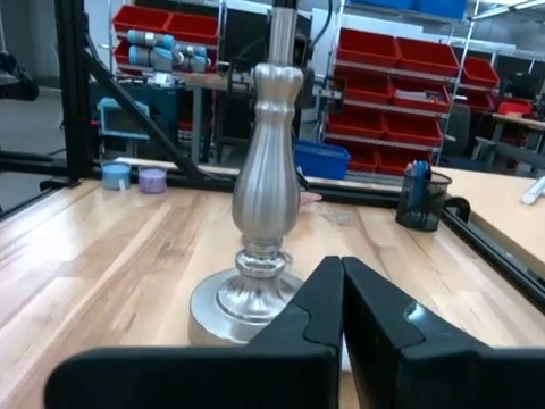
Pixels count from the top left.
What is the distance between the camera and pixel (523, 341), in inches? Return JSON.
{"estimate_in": 14.8}
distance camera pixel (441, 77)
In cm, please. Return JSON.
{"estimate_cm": 323.4}
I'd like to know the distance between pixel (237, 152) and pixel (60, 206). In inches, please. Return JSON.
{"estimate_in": 96.5}
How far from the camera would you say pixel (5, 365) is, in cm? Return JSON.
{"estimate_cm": 30.8}
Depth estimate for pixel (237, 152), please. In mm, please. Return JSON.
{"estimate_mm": 3031}
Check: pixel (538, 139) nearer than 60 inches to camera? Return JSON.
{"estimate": false}
